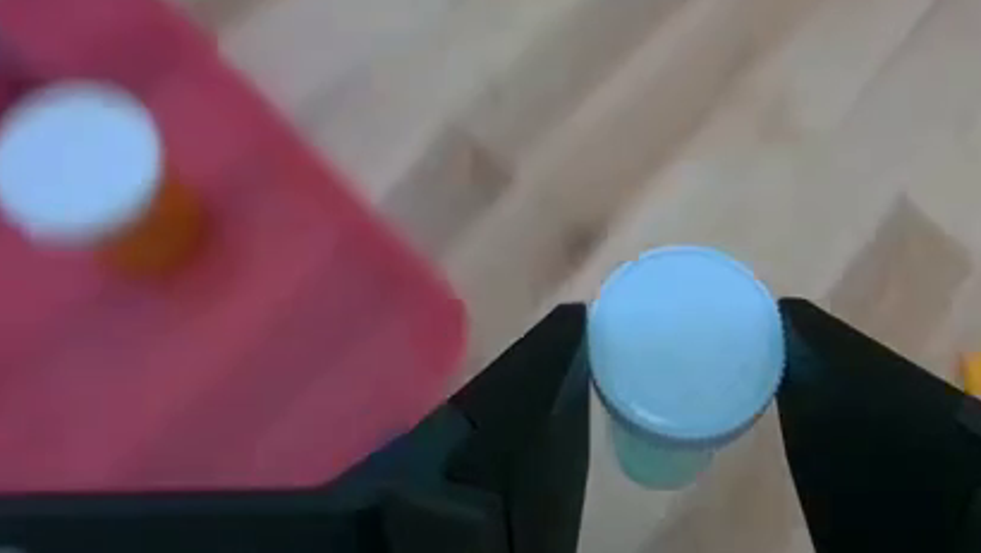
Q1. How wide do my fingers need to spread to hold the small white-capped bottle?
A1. 0.024 meters

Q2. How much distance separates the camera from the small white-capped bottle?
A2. 0.091 meters

